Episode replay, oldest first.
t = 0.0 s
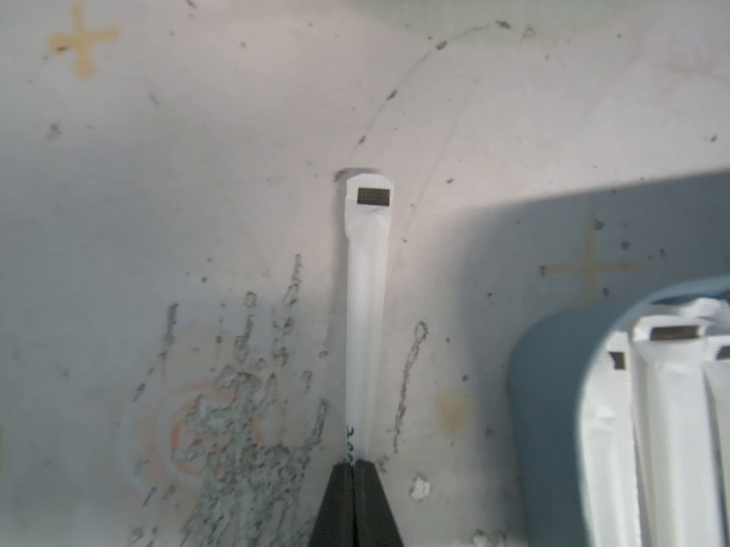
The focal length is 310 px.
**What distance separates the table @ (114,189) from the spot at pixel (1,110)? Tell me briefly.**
About 1.8 inches.

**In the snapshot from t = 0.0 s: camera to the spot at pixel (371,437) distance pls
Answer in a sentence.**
I'd say 3.8 inches.

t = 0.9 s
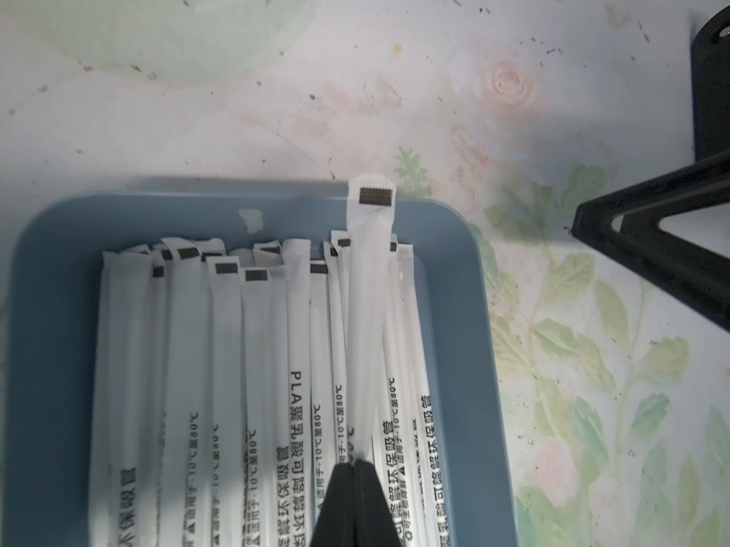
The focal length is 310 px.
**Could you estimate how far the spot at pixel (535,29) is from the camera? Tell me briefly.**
10.2 inches or so.

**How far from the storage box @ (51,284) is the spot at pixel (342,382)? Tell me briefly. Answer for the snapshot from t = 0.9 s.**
Somewhere around 5.0 inches.

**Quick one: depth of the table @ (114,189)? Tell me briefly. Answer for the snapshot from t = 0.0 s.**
Roughly 4.0 inches.

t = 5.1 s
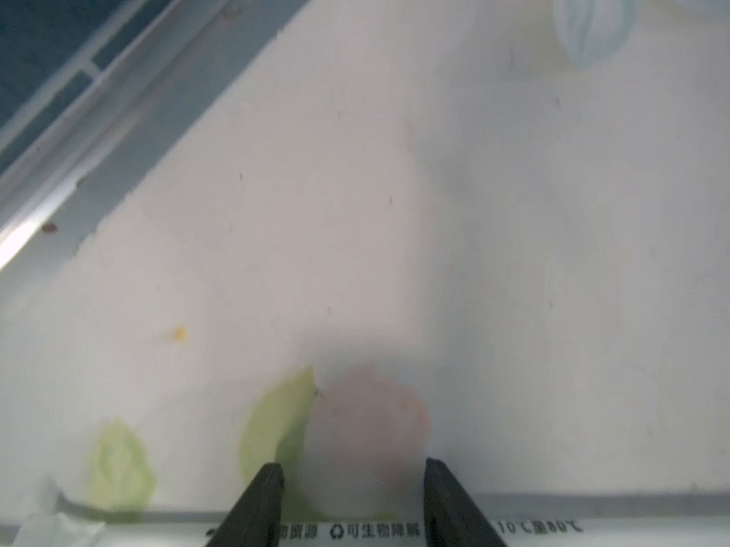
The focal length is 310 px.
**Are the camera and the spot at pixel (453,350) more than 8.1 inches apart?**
No.

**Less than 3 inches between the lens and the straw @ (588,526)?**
No.

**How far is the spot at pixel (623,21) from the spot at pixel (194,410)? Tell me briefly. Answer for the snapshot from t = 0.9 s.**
roughly 17.1 inches

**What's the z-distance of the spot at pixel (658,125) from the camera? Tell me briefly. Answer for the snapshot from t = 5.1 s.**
Close to 4.5 inches.

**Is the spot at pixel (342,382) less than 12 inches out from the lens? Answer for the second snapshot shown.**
Yes.

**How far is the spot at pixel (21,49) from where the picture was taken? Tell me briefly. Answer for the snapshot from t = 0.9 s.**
About 5.7 inches.

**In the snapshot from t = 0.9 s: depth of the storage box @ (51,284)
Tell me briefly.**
Around 4.4 inches.

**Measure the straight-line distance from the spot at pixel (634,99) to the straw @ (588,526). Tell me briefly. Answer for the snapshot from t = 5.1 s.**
Close to 5.3 inches.

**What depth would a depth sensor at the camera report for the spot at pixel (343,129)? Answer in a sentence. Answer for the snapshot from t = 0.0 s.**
I'd say 4.1 inches.

